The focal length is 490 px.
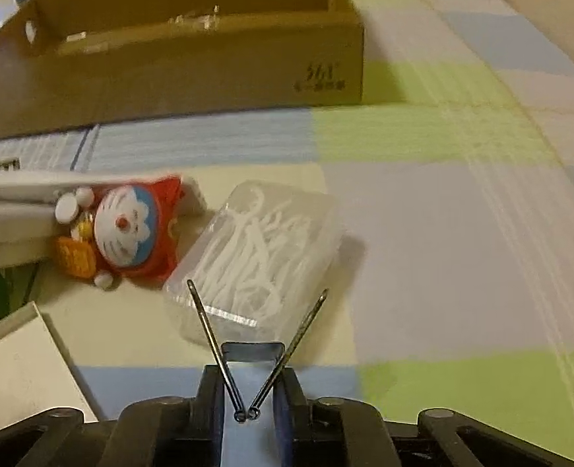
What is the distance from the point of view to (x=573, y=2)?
1.364 ft

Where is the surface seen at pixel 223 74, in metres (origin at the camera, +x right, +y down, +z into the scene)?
(-0.043, -0.113, 0.338)

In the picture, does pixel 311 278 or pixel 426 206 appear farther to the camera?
pixel 426 206

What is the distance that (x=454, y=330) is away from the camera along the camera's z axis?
22.1 centimetres

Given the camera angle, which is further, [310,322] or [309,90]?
[309,90]

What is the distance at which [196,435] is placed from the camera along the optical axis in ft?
0.271

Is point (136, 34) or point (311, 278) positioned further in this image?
point (136, 34)

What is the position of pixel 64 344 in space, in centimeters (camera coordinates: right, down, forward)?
(-10.9, 5.4, 22.1)

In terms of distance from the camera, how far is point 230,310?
20.1cm

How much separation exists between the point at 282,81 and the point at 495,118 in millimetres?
165

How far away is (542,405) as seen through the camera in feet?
0.621

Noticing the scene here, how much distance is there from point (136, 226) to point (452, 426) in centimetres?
17.6

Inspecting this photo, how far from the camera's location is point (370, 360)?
0.211 meters

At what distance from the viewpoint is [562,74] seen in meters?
0.410

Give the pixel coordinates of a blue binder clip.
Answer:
(253, 356)

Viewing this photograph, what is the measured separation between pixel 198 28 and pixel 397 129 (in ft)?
0.875

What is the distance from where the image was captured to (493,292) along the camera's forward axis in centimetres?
23.6

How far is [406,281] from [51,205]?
7.76 inches
